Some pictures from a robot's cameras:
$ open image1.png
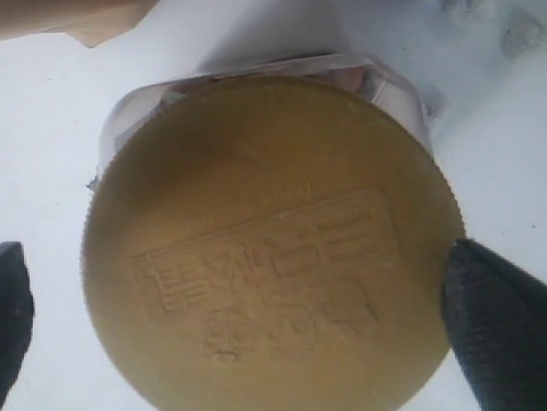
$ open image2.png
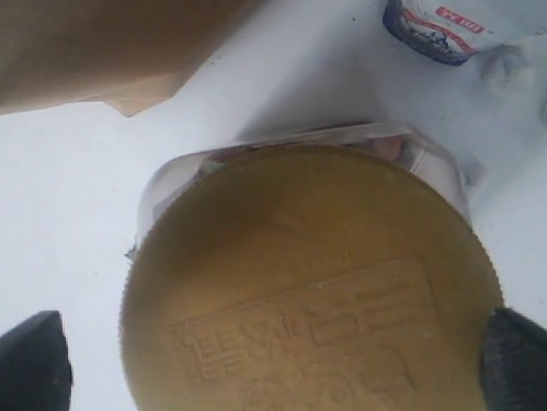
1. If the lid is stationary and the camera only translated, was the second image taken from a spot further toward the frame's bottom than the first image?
No.
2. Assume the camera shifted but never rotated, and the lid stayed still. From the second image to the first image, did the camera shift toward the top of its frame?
No.
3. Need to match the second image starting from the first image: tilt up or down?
Up.
